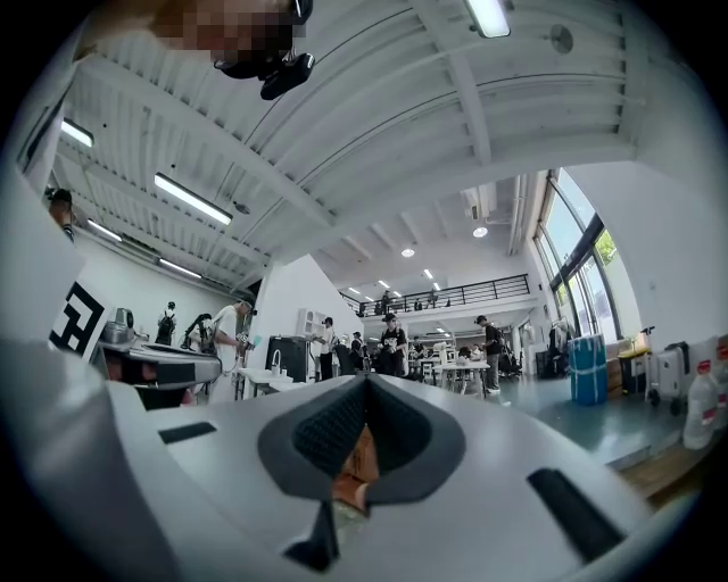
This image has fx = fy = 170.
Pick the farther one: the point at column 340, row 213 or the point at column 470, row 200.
The point at column 470, row 200.

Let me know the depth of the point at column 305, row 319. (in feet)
13.5 ft.

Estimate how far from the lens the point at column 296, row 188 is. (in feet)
5.9 ft.

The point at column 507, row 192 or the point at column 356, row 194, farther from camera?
The point at column 507, row 192.

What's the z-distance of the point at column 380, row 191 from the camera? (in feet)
6.2 ft.

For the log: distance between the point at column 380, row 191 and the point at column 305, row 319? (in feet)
11.2 ft.

